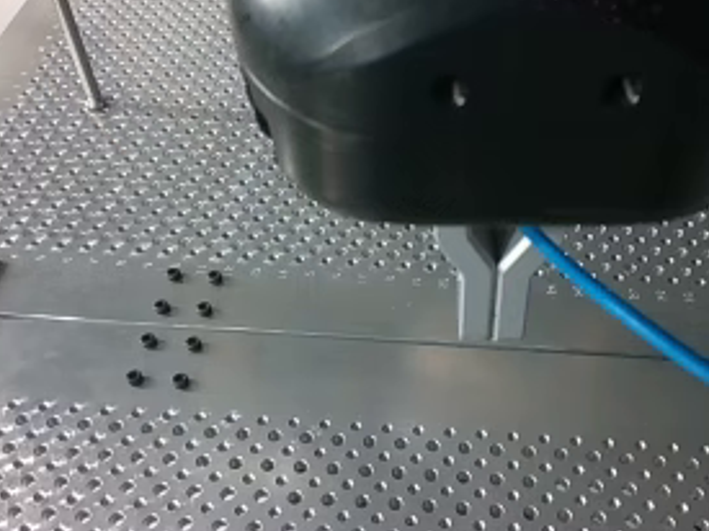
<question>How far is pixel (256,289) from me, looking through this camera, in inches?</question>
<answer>Approx. 22.8 inches.</answer>
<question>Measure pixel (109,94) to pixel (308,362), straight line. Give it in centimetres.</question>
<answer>Approx. 35.9 centimetres.</answer>
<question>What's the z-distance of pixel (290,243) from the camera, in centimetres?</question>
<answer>Approx. 60.9 centimetres.</answer>
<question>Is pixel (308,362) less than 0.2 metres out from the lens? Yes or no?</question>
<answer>No.</answer>
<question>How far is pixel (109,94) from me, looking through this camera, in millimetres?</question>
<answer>Approx. 744 millimetres.</answer>
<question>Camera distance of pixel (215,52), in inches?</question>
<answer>Approx. 30.8 inches.</answer>
